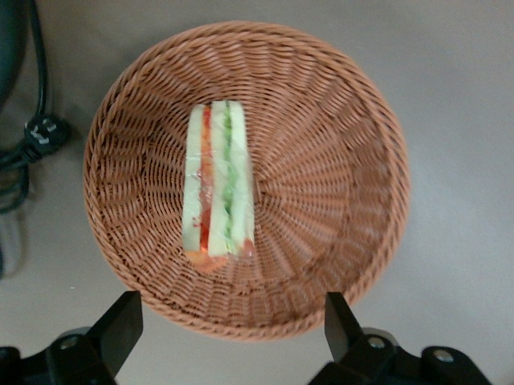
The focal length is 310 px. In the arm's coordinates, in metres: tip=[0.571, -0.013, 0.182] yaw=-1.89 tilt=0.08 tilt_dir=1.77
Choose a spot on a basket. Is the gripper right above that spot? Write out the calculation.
Basket: pixel (327, 146)
Where the gripper would land: (247, 252)
Gap right in the picture ~ 0.069 m
Gap up in the picture ~ 0.069 m
Picture right, in the arm's axes = (cos(yaw), sin(yaw)) = (cos(-1.89), sin(-1.89)) = (-0.314, -0.949)
Picture up, in the arm's axes = (-sin(yaw), cos(yaw)) = (0.949, -0.314)
Move = gap right * picture right + gap up * picture up = 0.069 * (-0.314, -0.949) + 0.069 * (0.949, -0.314) = (0.044, -0.087) m
Target = tip + move = (0.571, -0.013) + (0.044, -0.087) = (0.615, -0.100) m
Length of the move = sqrt(0.044**2 + (-0.087)**2) = 0.097 m
Lined up (within 0.02 m)? 0.097 >= 0.02, so no
